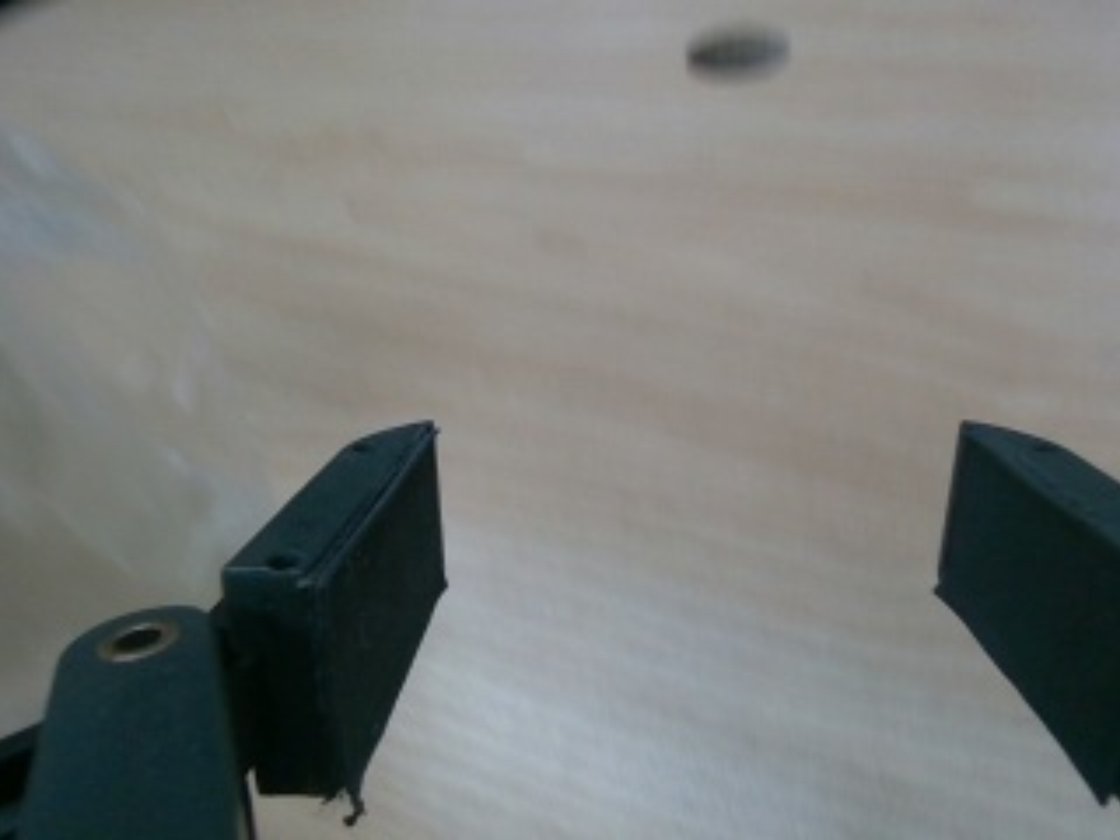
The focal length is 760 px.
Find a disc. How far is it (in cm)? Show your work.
Pixel: (736, 50)
Opposite edges: (687, 52), (789, 52)
Apparent span = 789 − 687 = 102 px
Real span ≈ 4.7 cm
Distance from the camera = focal length × real span / apparent span = 760 × 4.7 / 102 = 35.0 cm
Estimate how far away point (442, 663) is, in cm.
17.3
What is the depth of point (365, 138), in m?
0.344
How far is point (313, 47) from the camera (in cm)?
42.9
